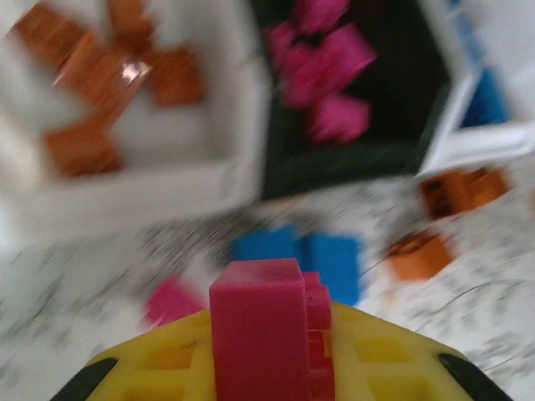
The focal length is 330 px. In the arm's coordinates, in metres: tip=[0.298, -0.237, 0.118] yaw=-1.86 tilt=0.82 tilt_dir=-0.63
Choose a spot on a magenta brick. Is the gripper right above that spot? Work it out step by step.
Magenta brick: at (260, 317)
Spot straight below the gripper: (217, 313)
Gap right in the picture ≈ -0.014 m (measured parallel to the ground, though from here the point appears right of the landing spot)
Gap up in the picture ≈ 0.002 m
Picture right, in the arm's axes = (cos(yaw), sin(yaw)) = (cos(-1.86), sin(-1.86)) = (-0.285, -0.958)
Picture up, in the arm's axes = (-sin(yaw), cos(yaw)) = (0.958, -0.285)
Move = gap right · picture right + gap up · picture up = -0.014 · (-0.285, -0.958) + 0.002 · (0.958, -0.285) = (0.006, 0.013) m
Goal = tip + move = (0.298, -0.237) + (0.006, 0.013) = (0.304, -0.224) m
Length of the move = √(0.006² + 0.013²) = 0.014 m
Lined up (within 0.02 m)? 0.014 < 0.02, so yes
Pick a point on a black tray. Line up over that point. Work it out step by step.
Black tray: at (333, 163)
Spot straight below the gripper: (217, 313)
Gap right in the picture ≈ 0.057 m
Gap up in the picture ≈ 0.082 m
Picture right, in the arm's axes = (cos(yaw), sin(yaw)) = (cos(-1.86), sin(-1.86)) = (-0.285, -0.958)
Picture up, in the arm's axes = (-sin(yaw), cos(yaw)) = (0.958, -0.285)
Move = gap right · picture right + gap up · picture up = 0.057 · (-0.285, -0.958) + 0.082 · (0.958, -0.285) = (0.062, -0.078) m
Goal = tip + move = (0.298, -0.237) + (0.062, -0.078) = (0.360, -0.315) m
Length of the move = √(0.062² + (-0.078)²) = 0.100 m
Already lined up (within 0.02 m)? 0.100 ≥ 0.02, so no
